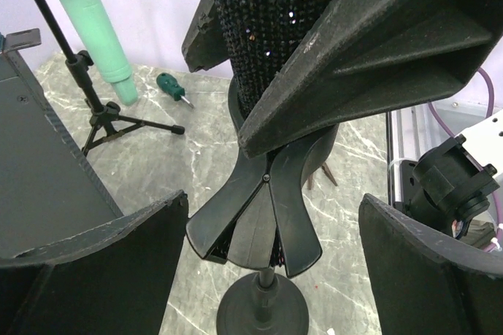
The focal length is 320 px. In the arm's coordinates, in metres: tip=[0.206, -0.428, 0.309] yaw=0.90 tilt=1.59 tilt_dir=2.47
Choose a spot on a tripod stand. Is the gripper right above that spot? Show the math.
Tripod stand: pixel (105, 112)
Going straight down, the gripper lands at: (273, 198)
Error right in the image ≈ -0.263 m
Error up in the image ≈ 0.279 m
Image right, in the arm's axes = (cos(yaw), sin(yaw)) = (cos(0.90), sin(0.90)) = (0.622, 0.783)
Image up, in the arm's axes = (-sin(yaw), cos(yaw)) = (-0.783, 0.622)
Move = error right * image right + error up * image up = -0.263 * (0.622, 0.783) + 0.279 * (-0.783, 0.622) = (-0.382, -0.032) m
Goal = tip + move = (0.206, -0.428) + (-0.382, -0.032) = (-0.176, -0.460) m
Length of the move = sqrt((-0.382)^2 + (-0.032)^2) = 0.383 m
Lined up (within 0.02 m)? 0.383 >= 0.02, so no
